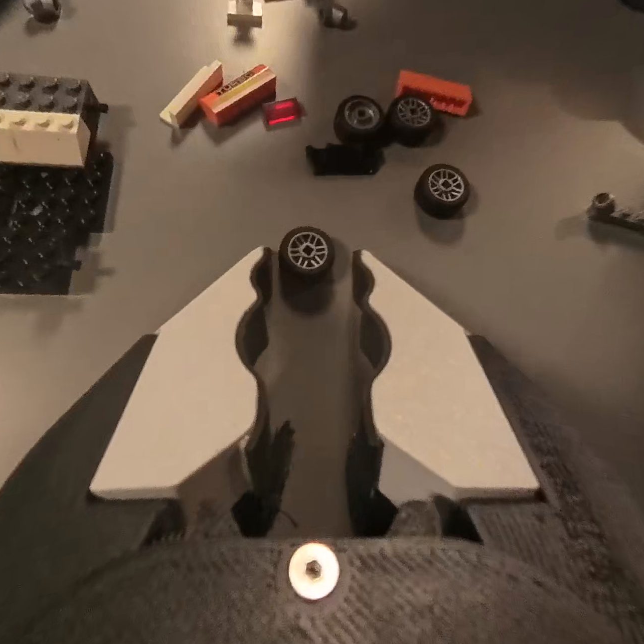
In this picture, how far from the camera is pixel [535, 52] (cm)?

around 19.4 cm

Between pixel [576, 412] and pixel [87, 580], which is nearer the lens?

pixel [87, 580]

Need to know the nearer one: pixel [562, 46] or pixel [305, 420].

pixel [305, 420]

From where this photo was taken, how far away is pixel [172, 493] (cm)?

around 6.4 cm

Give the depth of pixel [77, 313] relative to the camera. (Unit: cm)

around 14.0 cm

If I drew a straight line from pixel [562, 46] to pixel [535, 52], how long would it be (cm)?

around 1.6 cm

